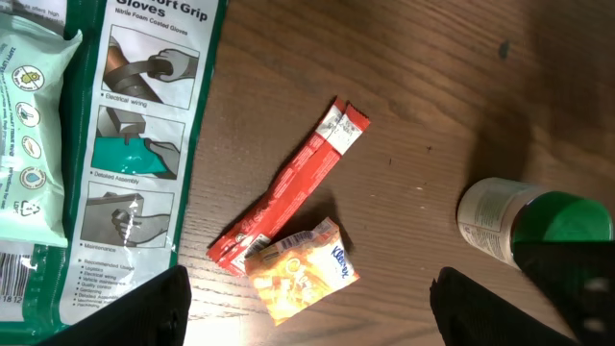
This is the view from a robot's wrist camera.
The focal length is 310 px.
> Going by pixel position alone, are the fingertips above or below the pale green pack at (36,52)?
below
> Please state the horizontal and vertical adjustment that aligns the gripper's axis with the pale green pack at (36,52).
13.8 cm left; 5.8 cm up
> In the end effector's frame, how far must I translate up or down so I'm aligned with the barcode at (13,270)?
6.5 cm down
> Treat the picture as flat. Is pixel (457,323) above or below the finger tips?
below
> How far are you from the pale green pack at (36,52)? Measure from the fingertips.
17.9 cm
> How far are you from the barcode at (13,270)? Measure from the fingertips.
20.7 cm
